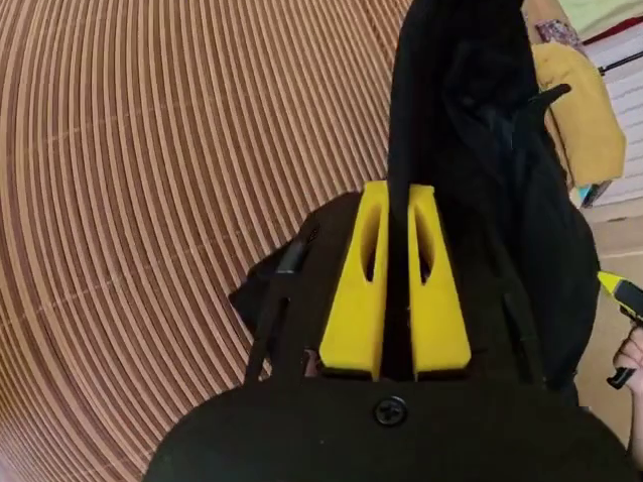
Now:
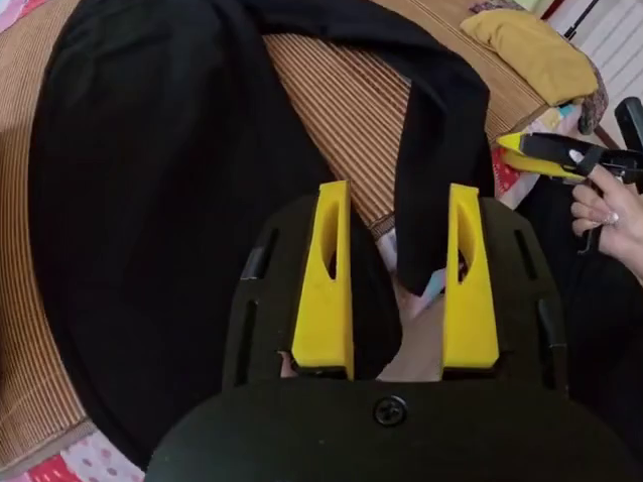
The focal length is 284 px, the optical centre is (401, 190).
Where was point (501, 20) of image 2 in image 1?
[568, 65]
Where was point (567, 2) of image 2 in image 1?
[613, 40]
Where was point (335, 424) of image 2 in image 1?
on the gripper
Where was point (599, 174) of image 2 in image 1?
moved
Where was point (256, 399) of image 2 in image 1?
on the gripper
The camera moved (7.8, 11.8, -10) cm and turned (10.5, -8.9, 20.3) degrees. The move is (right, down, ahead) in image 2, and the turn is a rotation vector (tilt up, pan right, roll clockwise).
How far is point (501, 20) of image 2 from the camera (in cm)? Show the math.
Same point in image 1: (568, 65)
Lens distortion: too large to triangulate
Depth by eye ≈ 57.7 cm
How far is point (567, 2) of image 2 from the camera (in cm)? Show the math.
Same point in image 1: (613, 40)
Lens distortion: too large to triangulate
Depth by eye ≈ 168.3 cm
